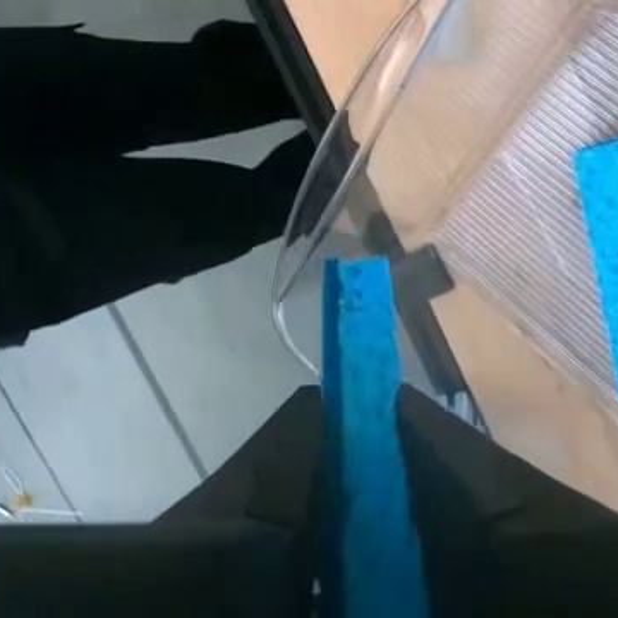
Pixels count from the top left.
> Estimate the distance from the fingertips to the blue sponge at x=357, y=369. (in centimetres)
1.5
